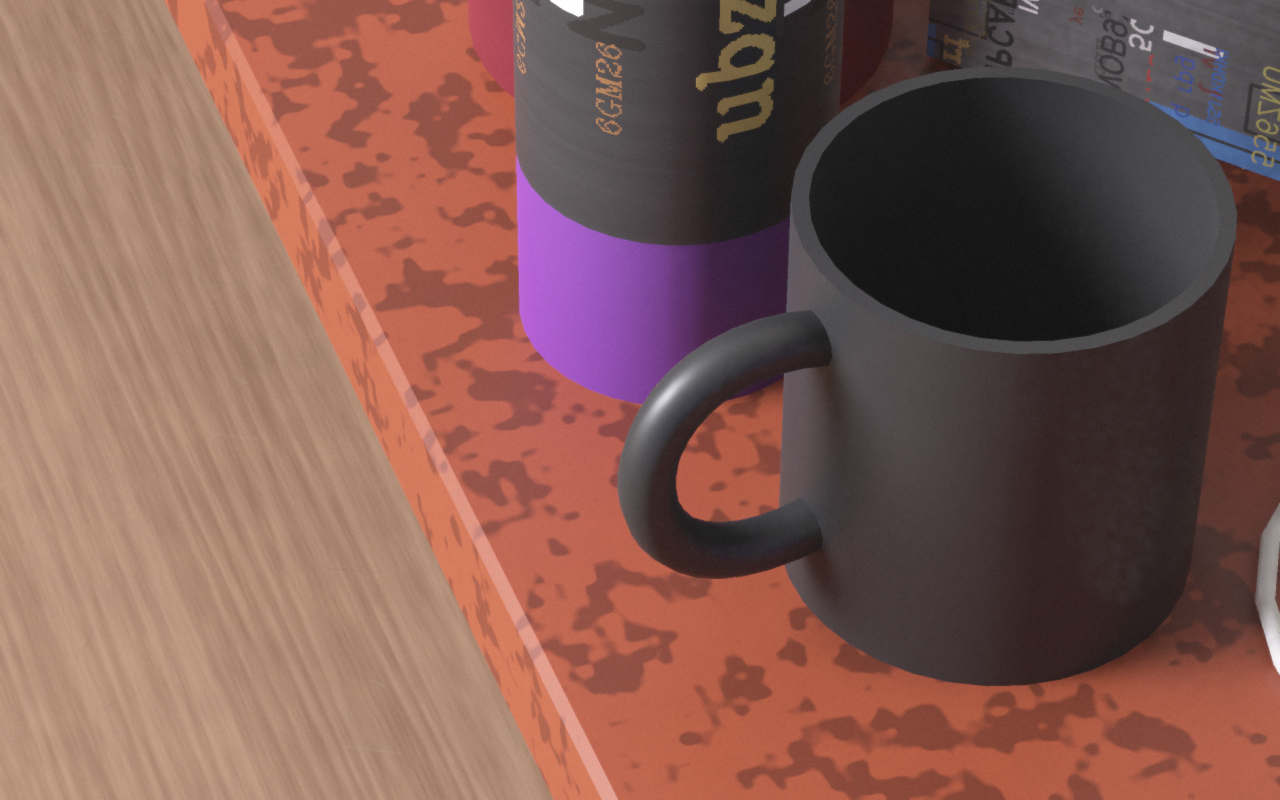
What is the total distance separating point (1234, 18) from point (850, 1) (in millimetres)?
77

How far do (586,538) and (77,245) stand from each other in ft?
3.85

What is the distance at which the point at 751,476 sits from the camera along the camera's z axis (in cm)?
75.2

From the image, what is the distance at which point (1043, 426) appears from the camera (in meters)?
0.67

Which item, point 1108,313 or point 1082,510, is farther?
point 1108,313

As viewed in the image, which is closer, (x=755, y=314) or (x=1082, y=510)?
(x=1082, y=510)

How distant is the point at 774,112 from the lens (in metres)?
0.72

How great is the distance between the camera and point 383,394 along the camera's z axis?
0.79 metres

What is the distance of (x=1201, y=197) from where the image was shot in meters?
0.70

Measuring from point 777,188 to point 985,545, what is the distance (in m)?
0.09

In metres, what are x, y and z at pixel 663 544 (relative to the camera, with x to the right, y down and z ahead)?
(0.004, 0.025, 0.693)

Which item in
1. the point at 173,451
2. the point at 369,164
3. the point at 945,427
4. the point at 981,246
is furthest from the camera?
the point at 173,451

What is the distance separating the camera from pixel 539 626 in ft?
2.38

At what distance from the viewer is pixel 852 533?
2.306 feet

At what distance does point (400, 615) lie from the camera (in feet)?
5.61

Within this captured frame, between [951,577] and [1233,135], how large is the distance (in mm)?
157

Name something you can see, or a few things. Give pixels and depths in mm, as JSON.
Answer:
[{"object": "mug", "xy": [962, 440], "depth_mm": 675}]

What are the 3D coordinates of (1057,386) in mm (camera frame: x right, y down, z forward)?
(68, -2, 665)
